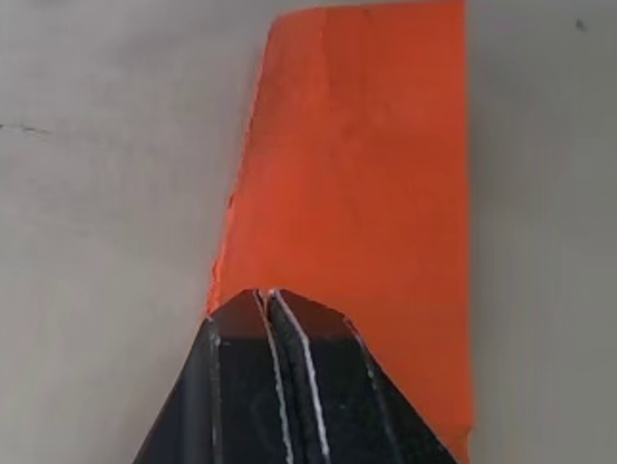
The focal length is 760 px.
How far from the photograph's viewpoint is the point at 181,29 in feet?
0.512

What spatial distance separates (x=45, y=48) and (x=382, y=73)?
66mm

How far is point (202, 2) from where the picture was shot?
162mm

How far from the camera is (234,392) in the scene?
0.068 m

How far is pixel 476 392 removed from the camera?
10.9cm

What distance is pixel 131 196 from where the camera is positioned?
12.5 centimetres

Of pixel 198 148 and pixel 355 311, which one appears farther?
pixel 198 148

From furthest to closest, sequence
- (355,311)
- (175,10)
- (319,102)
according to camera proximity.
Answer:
(175,10) > (319,102) > (355,311)

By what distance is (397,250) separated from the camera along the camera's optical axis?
114mm

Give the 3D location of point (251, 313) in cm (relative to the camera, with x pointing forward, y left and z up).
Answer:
(8.5, 0.7, -0.9)

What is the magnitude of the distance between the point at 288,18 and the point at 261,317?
8.5cm

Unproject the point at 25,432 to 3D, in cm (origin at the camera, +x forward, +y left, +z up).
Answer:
(9.4, 3.7, -2.6)

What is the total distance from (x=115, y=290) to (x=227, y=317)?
0.034 metres

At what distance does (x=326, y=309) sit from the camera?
0.086 metres

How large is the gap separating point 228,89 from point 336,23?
0.023m

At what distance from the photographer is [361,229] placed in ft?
0.378

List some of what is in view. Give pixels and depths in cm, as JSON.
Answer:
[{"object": "paper", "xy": [361, 158], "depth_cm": 12.4}]

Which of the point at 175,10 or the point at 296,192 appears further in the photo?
the point at 175,10
